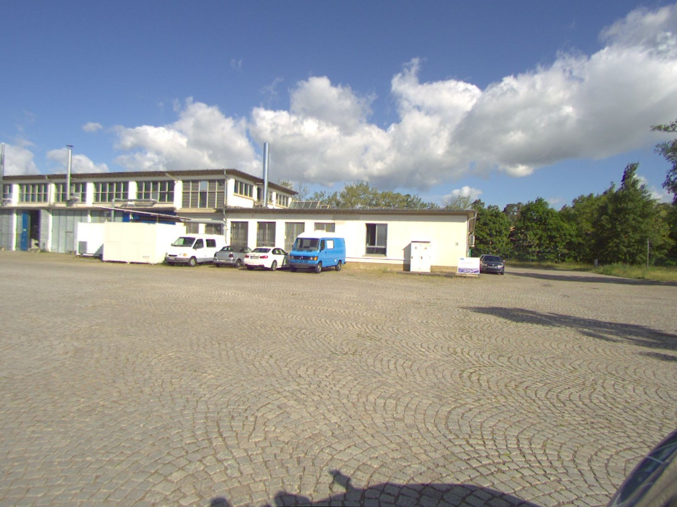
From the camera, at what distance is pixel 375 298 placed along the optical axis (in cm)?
1302

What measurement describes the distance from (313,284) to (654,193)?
57.7 metres

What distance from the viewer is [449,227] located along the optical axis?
1118 inches

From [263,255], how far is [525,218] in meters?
62.3

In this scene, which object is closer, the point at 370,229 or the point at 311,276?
the point at 311,276

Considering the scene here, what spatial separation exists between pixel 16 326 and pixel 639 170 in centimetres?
6661

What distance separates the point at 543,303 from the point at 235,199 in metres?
26.0

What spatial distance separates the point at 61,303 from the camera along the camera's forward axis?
361 inches

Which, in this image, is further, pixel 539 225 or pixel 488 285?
pixel 539 225

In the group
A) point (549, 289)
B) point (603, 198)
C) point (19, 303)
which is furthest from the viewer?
point (603, 198)

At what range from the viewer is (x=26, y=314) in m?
7.79

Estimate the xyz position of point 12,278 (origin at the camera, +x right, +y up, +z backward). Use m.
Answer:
(-11.43, -0.85, -14.24)

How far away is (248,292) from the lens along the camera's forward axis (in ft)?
41.7

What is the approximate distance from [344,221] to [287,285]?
15.8m

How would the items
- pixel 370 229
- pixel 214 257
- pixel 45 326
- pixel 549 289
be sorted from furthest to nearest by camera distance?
pixel 370 229, pixel 214 257, pixel 549 289, pixel 45 326

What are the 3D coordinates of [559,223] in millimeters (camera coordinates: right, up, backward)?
(36920, 4825, -71807)

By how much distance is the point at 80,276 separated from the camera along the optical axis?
16.2m

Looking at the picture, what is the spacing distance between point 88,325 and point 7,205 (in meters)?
45.2

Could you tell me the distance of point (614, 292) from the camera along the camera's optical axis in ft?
63.3

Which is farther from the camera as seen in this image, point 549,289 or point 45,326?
point 549,289

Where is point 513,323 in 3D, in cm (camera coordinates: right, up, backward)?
(408, -158, -1005)

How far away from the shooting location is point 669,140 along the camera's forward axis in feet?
144

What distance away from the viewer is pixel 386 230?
29.8m
